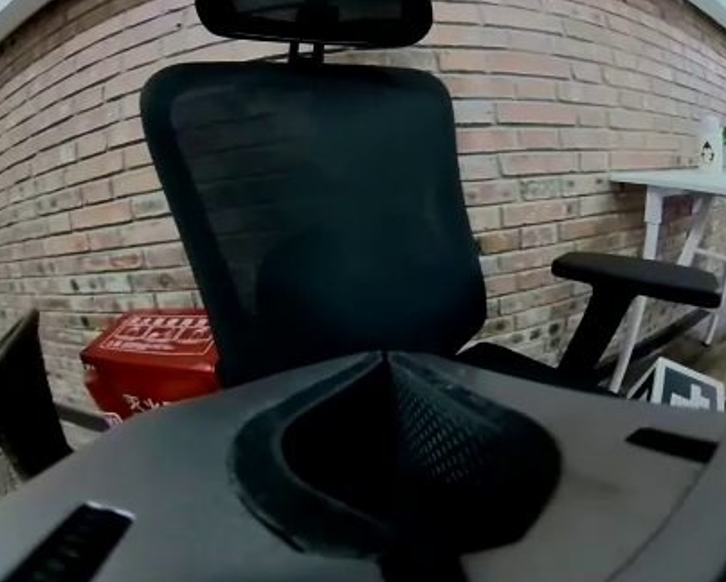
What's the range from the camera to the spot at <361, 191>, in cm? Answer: 41.3 cm
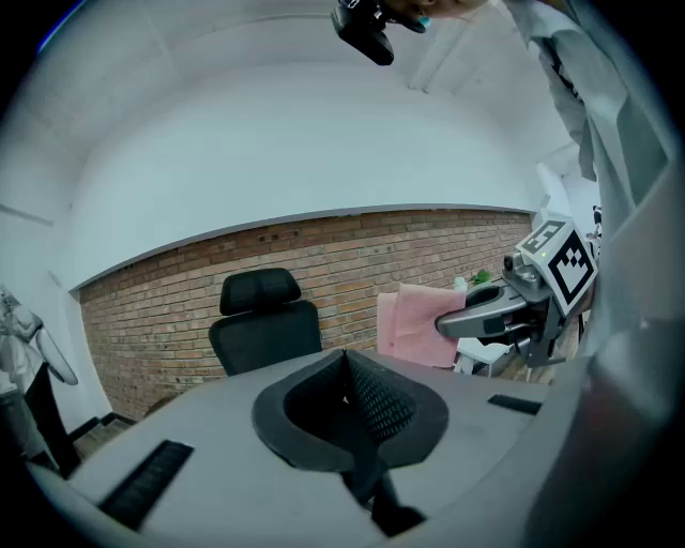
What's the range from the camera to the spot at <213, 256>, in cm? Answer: 79.4 cm
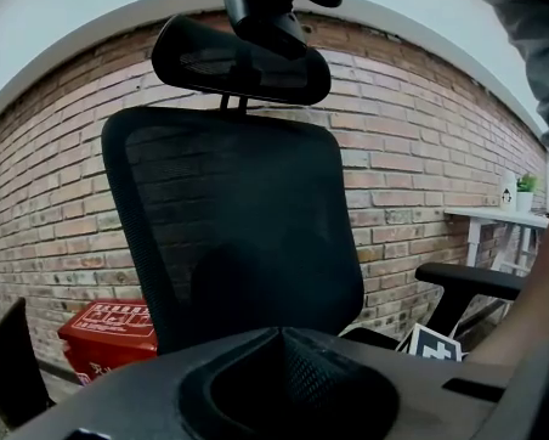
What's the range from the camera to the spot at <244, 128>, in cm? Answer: 39.6 cm
